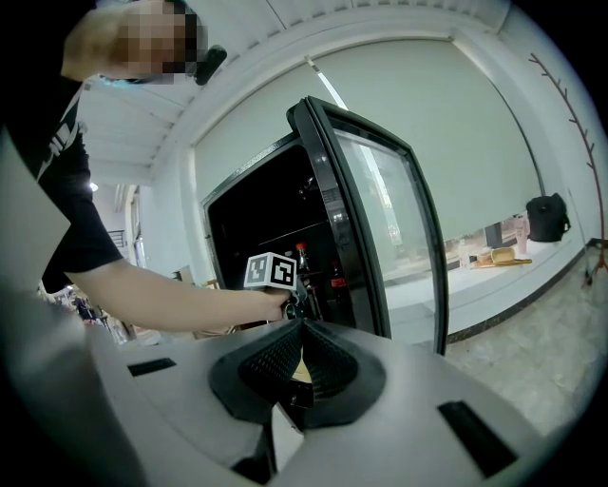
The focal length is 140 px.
> Quick check: how far is the point at (412, 286) from the soda bottle at (300, 256)? [centimetres]
31.0 centimetres.
> How far off is the soda bottle at (300, 256) from whoever took this picture? [centimetres]
38.3 centimetres.
> What is the distance between the camera and the point at (424, 303)? [centimetres]
33.2 centimetres.
> what is distance of the point at (182, 246) to the camera
[centimetres]
133.0 centimetres.
> closer one? the point at (219, 144) / the point at (412, 286)
The point at (412, 286).
> Please tell me the depth of the point at (420, 309) as seen from the camera. [centimetres]
32.5 centimetres.
> Depth estimate for the point at (183, 278), please. [centimetres]
128.8 centimetres.
